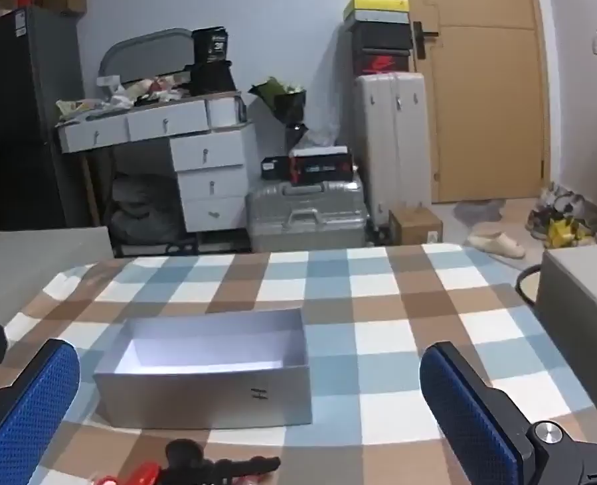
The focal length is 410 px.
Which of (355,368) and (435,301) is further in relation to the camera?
(435,301)

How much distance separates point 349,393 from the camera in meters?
0.364

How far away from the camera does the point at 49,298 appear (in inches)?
22.37

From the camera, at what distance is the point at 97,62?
2.073 m

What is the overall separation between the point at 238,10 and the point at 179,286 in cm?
190.2

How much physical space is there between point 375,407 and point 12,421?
32.2 centimetres

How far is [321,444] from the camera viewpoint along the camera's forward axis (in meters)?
0.305

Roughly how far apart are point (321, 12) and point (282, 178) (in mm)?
1019

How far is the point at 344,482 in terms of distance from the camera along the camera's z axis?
26.6 cm

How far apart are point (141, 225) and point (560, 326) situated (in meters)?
1.977

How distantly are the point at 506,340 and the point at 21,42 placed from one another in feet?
7.571

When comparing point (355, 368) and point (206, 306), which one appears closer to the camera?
point (355, 368)

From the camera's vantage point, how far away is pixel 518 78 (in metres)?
2.017

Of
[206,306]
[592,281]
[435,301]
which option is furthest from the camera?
[206,306]

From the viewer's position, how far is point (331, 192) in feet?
5.188

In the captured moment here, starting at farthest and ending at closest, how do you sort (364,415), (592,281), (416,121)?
(416,121) > (592,281) > (364,415)

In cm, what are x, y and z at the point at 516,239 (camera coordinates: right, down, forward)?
(99.4, -0.3, 167.7)

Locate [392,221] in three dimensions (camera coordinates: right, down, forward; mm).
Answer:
(396, -87, 1697)

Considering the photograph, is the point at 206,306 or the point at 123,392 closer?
the point at 123,392

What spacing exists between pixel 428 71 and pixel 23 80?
219.0 cm

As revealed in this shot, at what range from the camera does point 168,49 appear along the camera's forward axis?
1990 mm

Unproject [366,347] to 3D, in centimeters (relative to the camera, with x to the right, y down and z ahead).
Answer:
(7.4, 11.4, 43.0)

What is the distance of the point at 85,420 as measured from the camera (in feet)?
1.077
